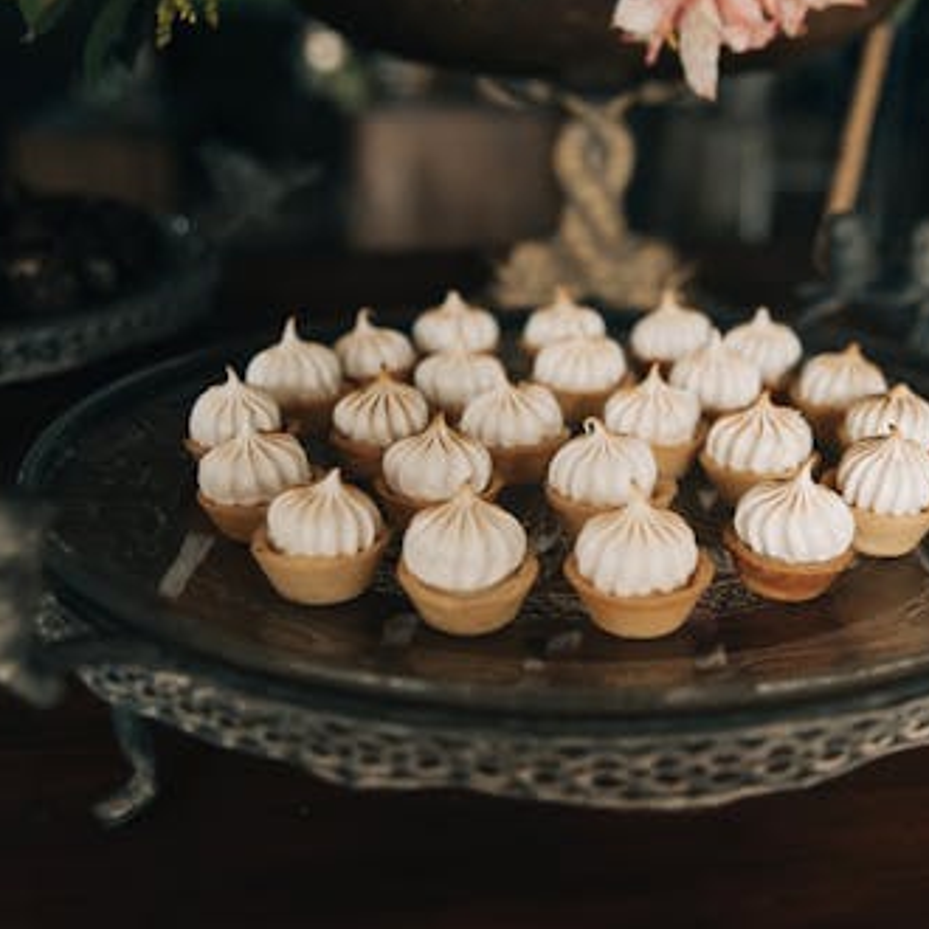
The mini meringue tart seen at <465, 567> and the dessert platter seen at <581, 555> sit about 38mm from each other.
The direct distance between the ornate metal pedestal stand seen at <589, 209> and the pastry crust seen at <643, 606> works out to 414mm.
The nearer to the camera, of the ornate metal pedestal stand seen at <589, 209> and the pastry crust seen at <643, 606>, is the pastry crust.
In camera coordinates, the round silver tray seen at <581, 685> has a depth of 548mm.
Going straight from the round silver tray seen at <581, 685> to point <240, 668> covers 90mm.
The distance from the camera to the mini meringue tart seen at <465, 567> is 590mm.
From the viewpoint of this photo, point <240, 668> is 541mm away.
From the camera's viewpoint, the farther of point <823, 395> and point <651, 747> is point <823, 395>.
